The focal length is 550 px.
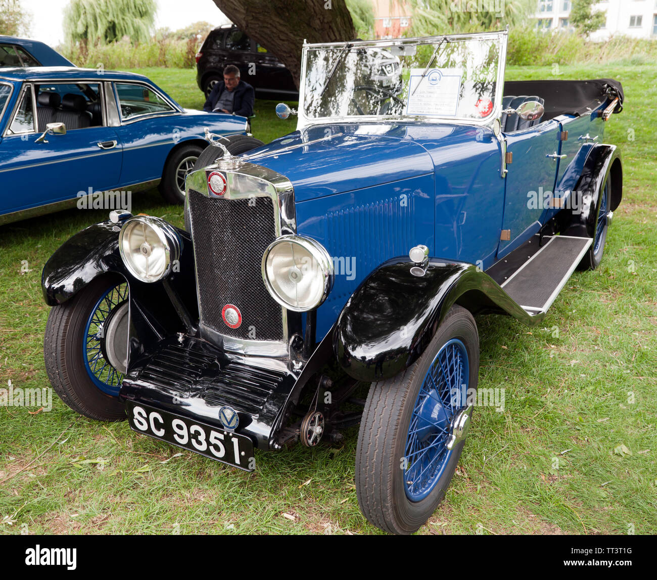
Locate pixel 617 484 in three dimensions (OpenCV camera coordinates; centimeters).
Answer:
(129, 87, 244)

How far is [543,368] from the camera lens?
3.37 meters

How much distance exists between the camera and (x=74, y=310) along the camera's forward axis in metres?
2.65

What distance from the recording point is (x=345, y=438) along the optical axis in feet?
9.09

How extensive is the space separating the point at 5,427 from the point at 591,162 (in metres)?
4.73

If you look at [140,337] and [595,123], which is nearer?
[140,337]

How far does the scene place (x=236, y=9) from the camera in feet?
23.7

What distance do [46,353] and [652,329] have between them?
3.77 m

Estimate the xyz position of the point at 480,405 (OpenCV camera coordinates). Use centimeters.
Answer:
(84, 64, 301)

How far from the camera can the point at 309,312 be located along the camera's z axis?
92.1 inches

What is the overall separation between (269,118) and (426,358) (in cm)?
968

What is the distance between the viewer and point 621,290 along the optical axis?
438 cm

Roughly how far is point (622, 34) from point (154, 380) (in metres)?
19.5

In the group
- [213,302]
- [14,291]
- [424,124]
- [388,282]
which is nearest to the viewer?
[388,282]

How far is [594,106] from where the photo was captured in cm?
494

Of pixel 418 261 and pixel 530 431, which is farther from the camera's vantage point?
pixel 530 431

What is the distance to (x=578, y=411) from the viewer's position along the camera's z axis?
2.96 metres

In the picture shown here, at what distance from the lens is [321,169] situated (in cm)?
236

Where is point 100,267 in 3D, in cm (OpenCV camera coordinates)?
(-110, -11, 262)

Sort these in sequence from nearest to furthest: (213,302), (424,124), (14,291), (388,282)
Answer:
(388,282) < (213,302) < (424,124) < (14,291)

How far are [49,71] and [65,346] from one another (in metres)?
4.21

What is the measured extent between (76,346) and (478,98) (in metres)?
2.67

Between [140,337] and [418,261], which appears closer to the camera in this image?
[418,261]
